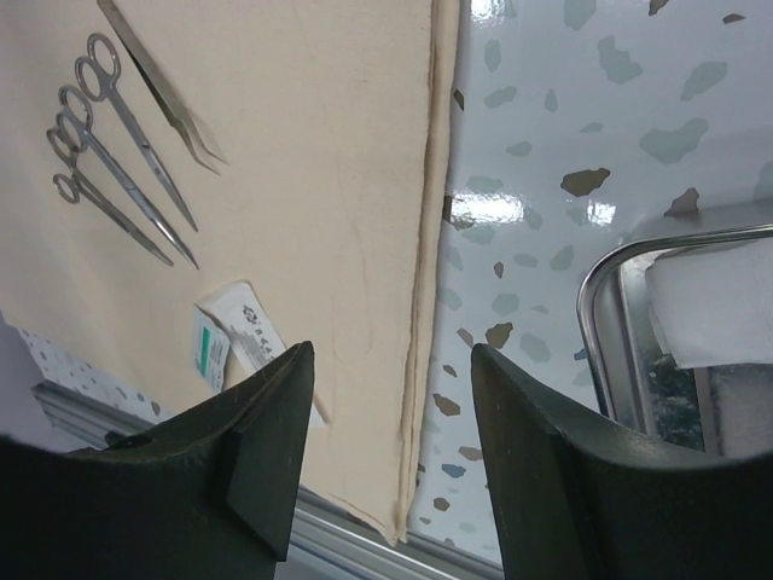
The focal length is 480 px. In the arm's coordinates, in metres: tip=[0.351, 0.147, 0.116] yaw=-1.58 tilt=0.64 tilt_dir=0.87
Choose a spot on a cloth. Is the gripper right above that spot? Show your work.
Cloth: pixel (320, 97)
Going straight down, the gripper lands at: (502, 246)
Error right in the image: about -0.097 m
Error up in the image: about 0.064 m
Image right, in the arm's axes = (cos(yaw), sin(yaw)) = (cos(-1.58), sin(-1.58)) = (-0.009, -1.000)
Image up, in the arm's axes = (-sin(yaw), cos(yaw)) = (1.000, -0.009)
Move = error right * image right + error up * image up = -0.097 * (-0.009, -1.000) + 0.064 * (1.000, -0.009) = (0.065, 0.096) m
New position = tip + move = (0.351, 0.147) + (0.065, 0.096) = (0.416, 0.243) m
Length of the move = sqrt(0.065^2 + 0.096^2) = 0.116 m
Lined up (within 0.02 m)? 0.116 >= 0.02, so no
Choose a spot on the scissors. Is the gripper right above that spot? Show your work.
Scissors: pixel (105, 77)
Going straight down, the gripper lands at: (502, 246)
Error right in the image: about -0.275 m
Error up in the image: about 0.070 m
Image right, in the arm's axes = (cos(yaw), sin(yaw)) = (cos(-1.58), sin(-1.58)) = (-0.009, -1.000)
Image up, in the arm's axes = (-sin(yaw), cos(yaw)) = (1.000, -0.009)
Move = error right * image right + error up * image up = -0.275 * (-0.009, -1.000) + 0.070 * (1.000, -0.009) = (0.072, 0.274) m
New position = tip + move = (0.351, 0.147) + (0.072, 0.274) = (0.423, 0.421) m
Length of the move = sqrt(0.072^2 + 0.274^2) = 0.283 m
Lined up (within 0.02 m)? 0.283 >= 0.02, so no
